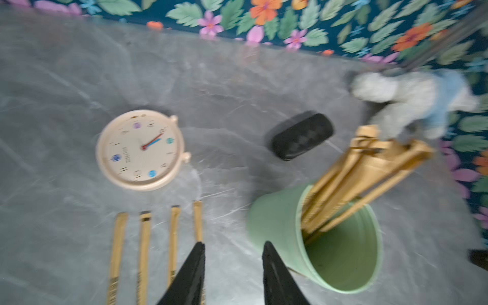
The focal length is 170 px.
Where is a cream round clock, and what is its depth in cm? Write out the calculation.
Pixel: (141, 155)
Edges: (127, 112), (154, 189)
Size in the image = sqrt((154 - 127)^2 + (189 - 112)^2) = 82 px
Physical size ≈ 12.8 cm
Distance from the camera = focal length * physical size / size in the image = 170 * 12.8 / 82 = 26.5 cm
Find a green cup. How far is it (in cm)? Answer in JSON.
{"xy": [339, 262], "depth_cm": 21.0}
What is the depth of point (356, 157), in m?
0.148
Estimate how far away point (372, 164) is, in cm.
14.4
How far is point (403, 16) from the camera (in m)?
0.466
